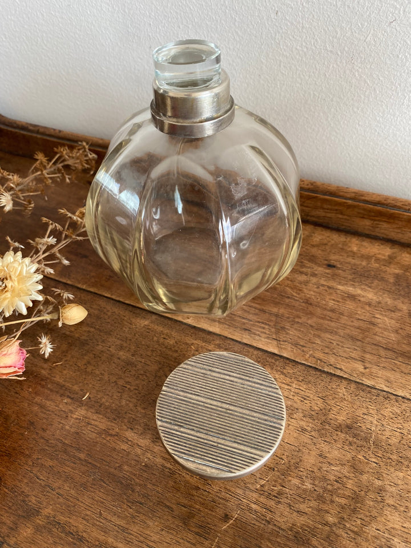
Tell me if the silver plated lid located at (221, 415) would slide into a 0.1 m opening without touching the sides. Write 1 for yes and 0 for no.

1

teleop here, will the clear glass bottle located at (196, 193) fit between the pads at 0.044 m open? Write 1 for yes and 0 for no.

0

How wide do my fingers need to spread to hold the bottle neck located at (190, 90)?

My estimate is 0.041 m.

